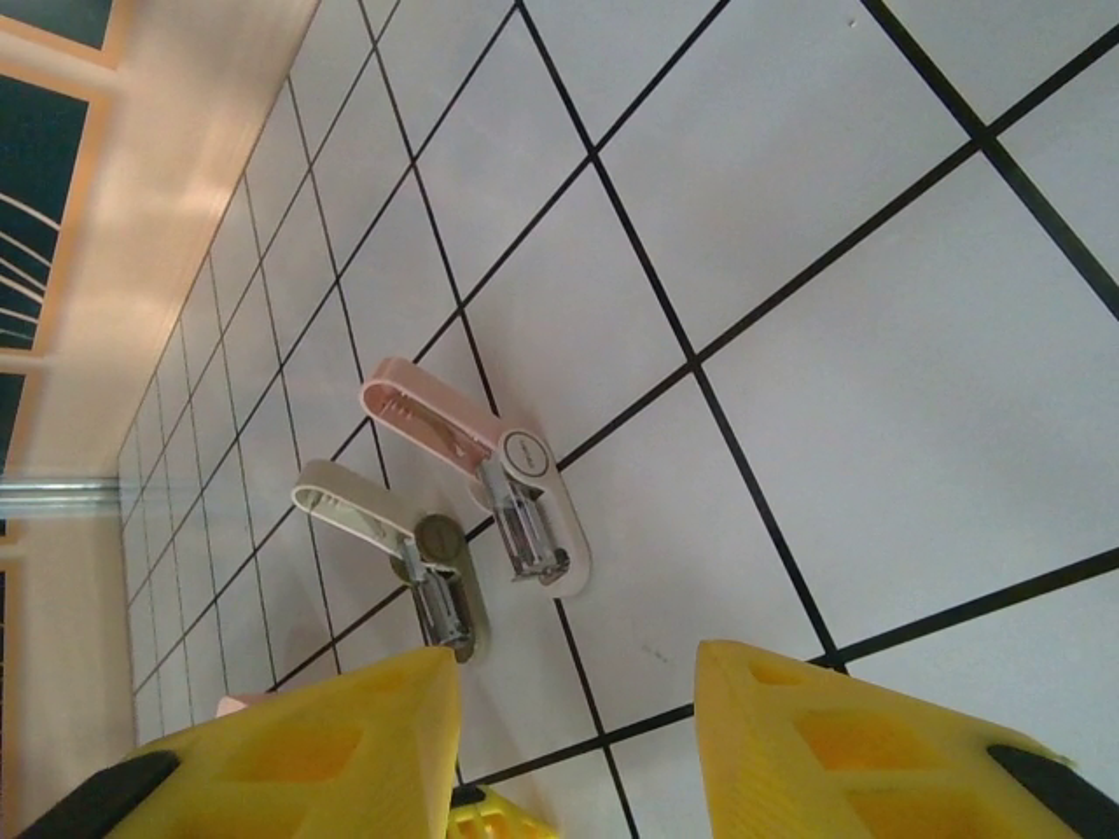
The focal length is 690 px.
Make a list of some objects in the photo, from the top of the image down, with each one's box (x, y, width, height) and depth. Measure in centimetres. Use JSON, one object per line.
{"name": "pink object", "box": [360, 358, 151, 121], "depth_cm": 25.9}
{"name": "pink folding device", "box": [362, 358, 229, 240], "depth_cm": 26.4}
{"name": "beige folding device", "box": [292, 460, 196, 202], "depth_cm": 30.4}

